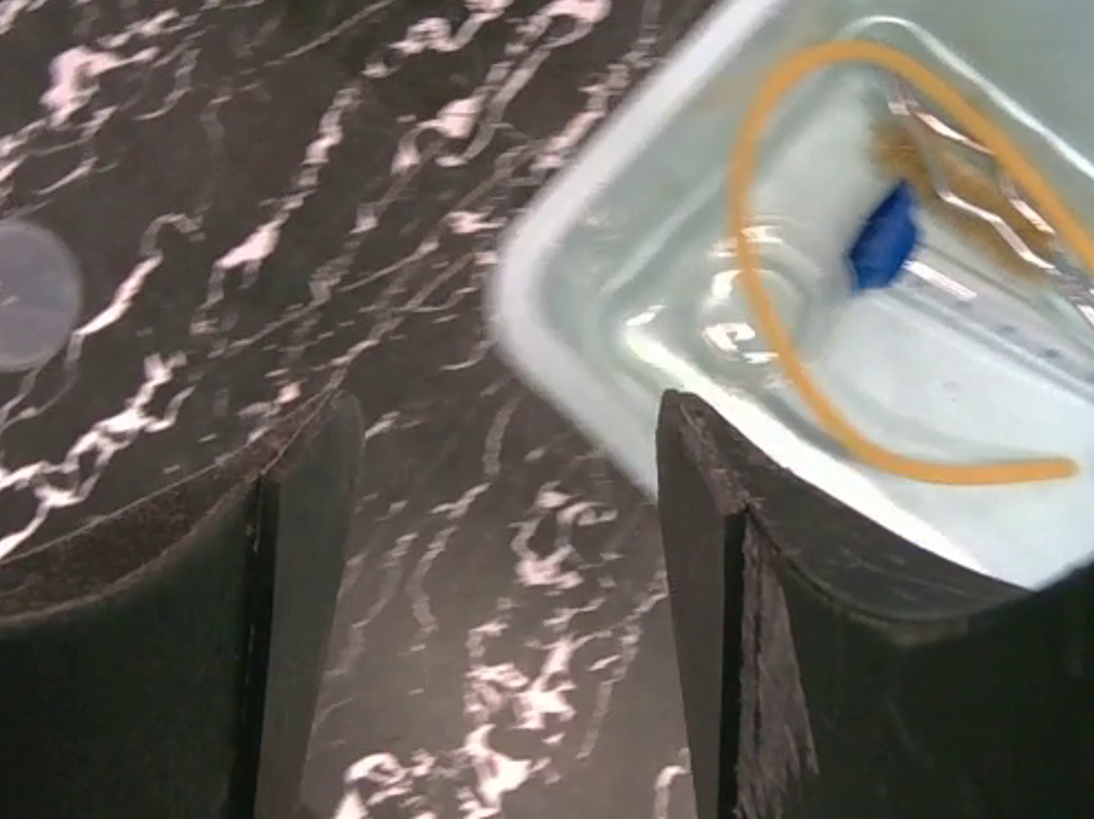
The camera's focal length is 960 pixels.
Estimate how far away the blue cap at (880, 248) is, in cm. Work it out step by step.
True size ~ 4.1 cm
Opposite edges: (855, 288), (916, 196)
Apparent size = sqrt((916 - 855)**2 + (288 - 196)**2) = 110 px
Distance from the camera = focal length * true size / apparent size = 960 * 4.1 / 110 = 35.8 cm
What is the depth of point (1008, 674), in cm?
4.5
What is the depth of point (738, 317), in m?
0.40
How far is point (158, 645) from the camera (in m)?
0.07
